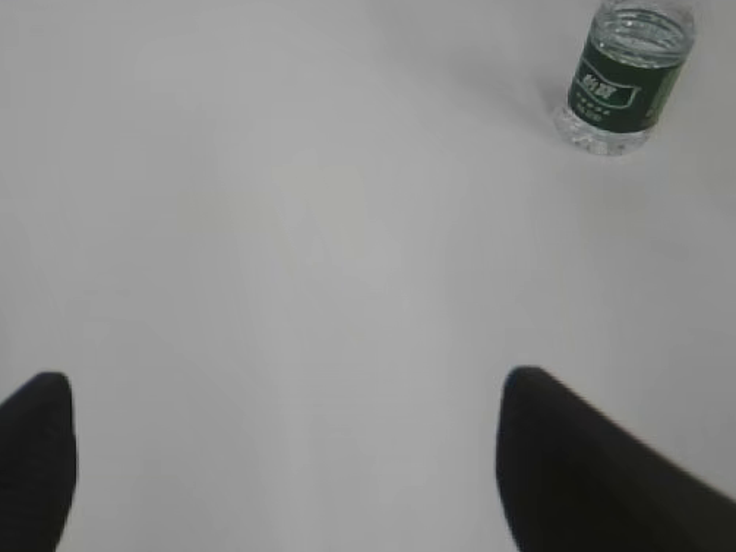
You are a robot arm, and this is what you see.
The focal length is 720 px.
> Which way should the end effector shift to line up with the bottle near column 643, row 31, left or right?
To line up with the bottle near column 643, row 31, the gripper must shift right.
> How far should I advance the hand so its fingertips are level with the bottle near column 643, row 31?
The bottle near column 643, row 31 lies ahead of the gripper tips, along the gripper axis, by 34.4 cm.
